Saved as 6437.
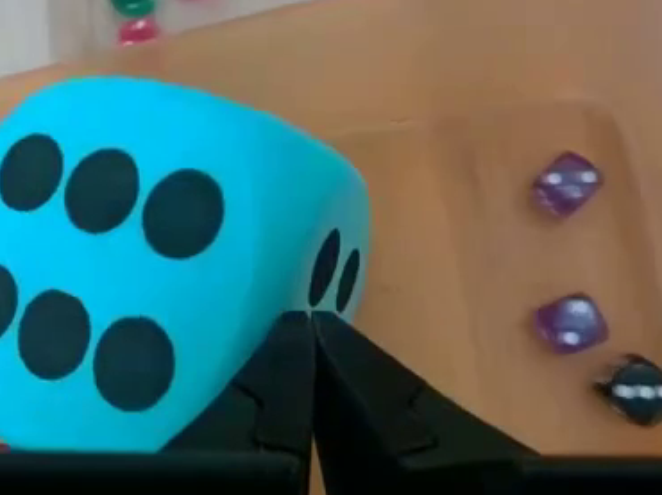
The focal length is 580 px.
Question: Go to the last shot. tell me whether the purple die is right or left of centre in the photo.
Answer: Right

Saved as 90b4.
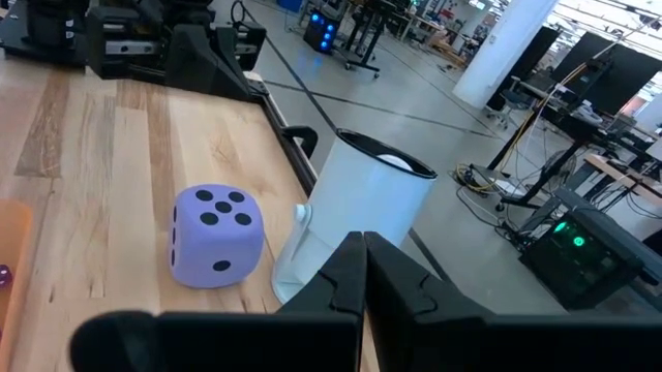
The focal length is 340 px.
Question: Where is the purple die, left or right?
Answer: Left

